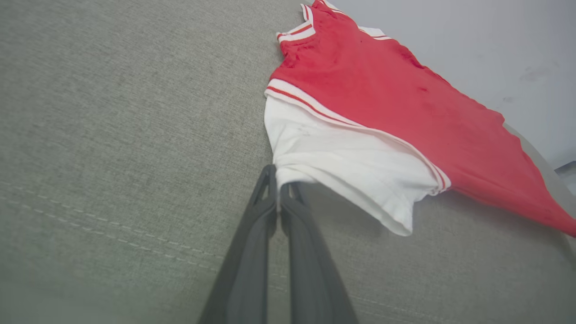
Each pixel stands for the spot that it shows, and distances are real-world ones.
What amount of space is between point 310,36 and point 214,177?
0.205 meters

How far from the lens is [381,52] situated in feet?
1.083

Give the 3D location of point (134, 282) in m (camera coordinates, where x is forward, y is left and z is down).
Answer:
(0.104, 0.075, 0.063)

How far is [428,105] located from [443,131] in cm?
4.3

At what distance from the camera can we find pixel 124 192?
11.9cm

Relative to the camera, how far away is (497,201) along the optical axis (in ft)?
0.712

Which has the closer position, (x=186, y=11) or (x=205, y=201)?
(x=205, y=201)

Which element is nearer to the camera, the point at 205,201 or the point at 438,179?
the point at 205,201

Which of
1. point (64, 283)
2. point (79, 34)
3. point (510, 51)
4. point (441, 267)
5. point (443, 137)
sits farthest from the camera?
point (510, 51)

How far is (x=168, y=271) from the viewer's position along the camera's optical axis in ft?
0.364

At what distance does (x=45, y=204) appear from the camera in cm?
10.3

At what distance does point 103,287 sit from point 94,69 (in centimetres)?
13.6

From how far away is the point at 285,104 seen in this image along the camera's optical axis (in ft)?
0.612

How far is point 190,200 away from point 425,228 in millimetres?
189

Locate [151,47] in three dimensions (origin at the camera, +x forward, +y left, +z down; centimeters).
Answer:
(16.8, 10.6, -8.4)

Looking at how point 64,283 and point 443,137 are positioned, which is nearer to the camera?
point 64,283

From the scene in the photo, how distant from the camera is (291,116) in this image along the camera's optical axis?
7.17 inches

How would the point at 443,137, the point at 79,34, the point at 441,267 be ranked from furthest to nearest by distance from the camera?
the point at 443,137 > the point at 441,267 > the point at 79,34

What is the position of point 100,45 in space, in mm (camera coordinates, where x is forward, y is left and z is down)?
(153, 137, -80)

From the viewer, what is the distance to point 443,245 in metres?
0.186

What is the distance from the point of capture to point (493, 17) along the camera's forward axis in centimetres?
55.3

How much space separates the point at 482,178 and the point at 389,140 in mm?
118

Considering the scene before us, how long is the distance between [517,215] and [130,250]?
0.386 metres
